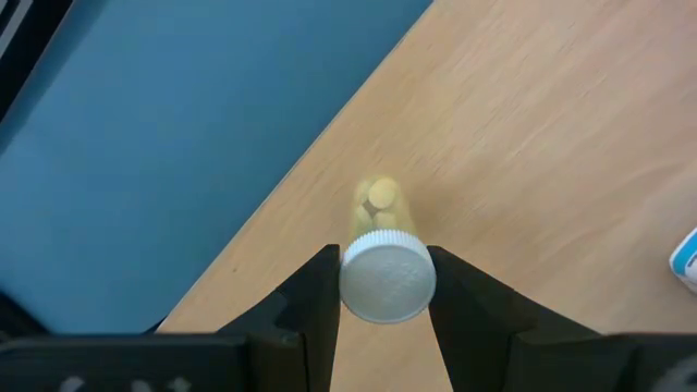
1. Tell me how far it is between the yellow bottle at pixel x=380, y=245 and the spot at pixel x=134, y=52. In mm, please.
209 mm.
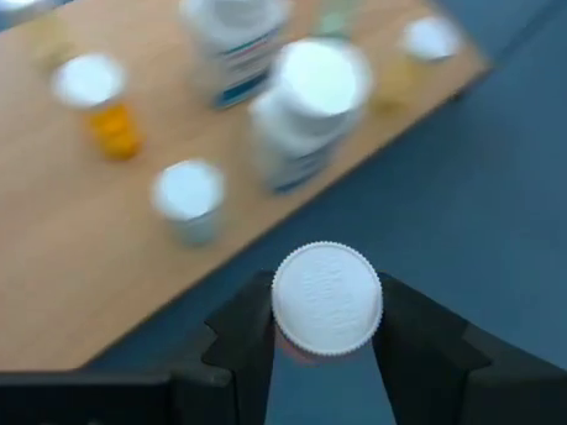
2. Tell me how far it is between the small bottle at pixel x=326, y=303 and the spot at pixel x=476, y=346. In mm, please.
33 mm.
